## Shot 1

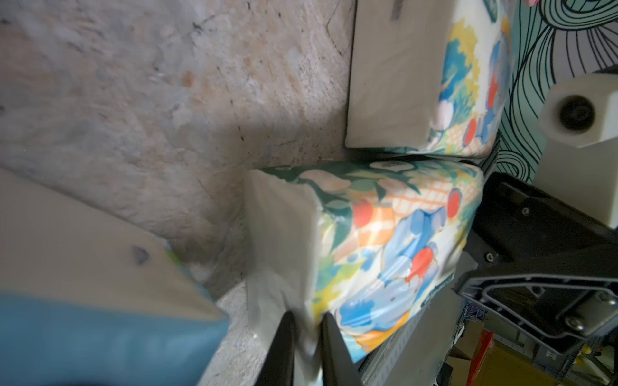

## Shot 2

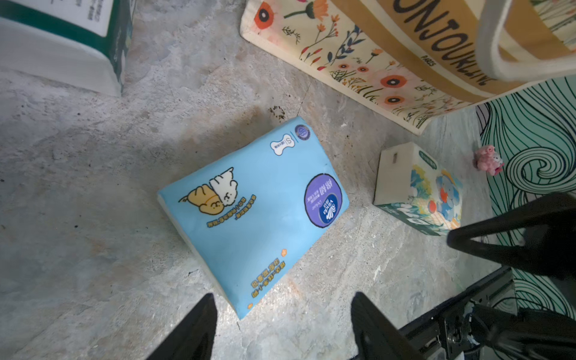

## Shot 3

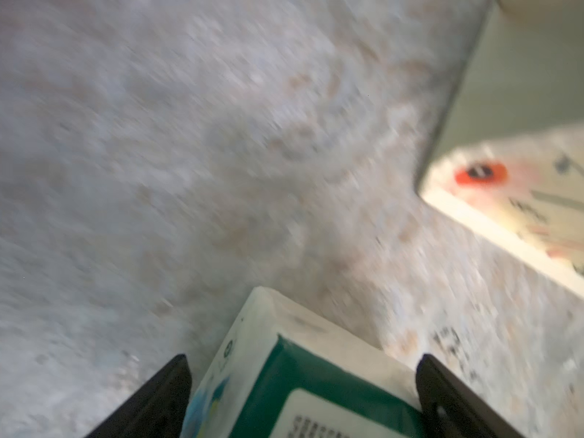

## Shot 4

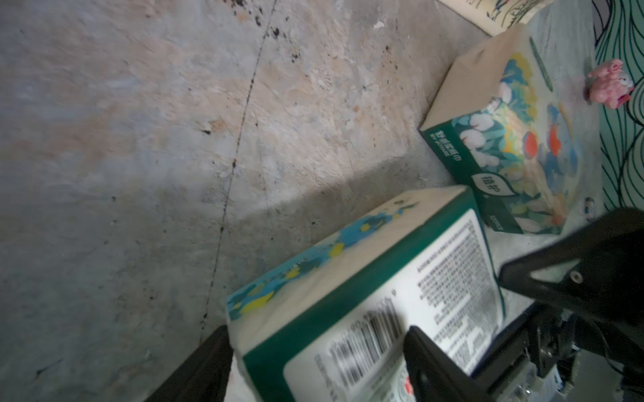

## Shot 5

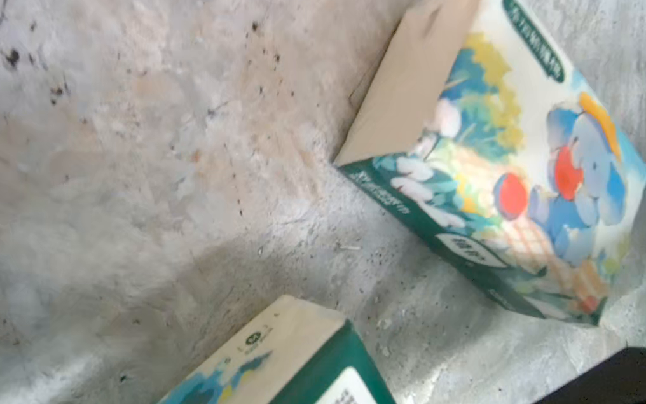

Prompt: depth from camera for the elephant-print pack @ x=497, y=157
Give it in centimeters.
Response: 17.6

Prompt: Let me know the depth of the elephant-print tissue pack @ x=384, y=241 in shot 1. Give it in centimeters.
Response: 9.0

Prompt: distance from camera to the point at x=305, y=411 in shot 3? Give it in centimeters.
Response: 6.5

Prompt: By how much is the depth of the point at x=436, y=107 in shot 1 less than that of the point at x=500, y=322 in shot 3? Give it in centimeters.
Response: 6.0

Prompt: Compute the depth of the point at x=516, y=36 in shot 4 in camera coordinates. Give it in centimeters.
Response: 16.1

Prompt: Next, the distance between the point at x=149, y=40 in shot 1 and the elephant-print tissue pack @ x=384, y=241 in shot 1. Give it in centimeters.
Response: 10.8

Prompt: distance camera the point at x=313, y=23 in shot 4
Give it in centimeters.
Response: 14.5

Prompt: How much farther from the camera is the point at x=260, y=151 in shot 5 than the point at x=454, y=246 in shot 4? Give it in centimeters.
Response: 6.6

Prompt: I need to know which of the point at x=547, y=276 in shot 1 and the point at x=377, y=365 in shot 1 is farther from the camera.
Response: point at x=377, y=365 in shot 1

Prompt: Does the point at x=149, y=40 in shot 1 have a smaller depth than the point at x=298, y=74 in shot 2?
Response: Yes.

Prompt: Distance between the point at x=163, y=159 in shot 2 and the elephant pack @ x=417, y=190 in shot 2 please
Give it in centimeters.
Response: 29.7

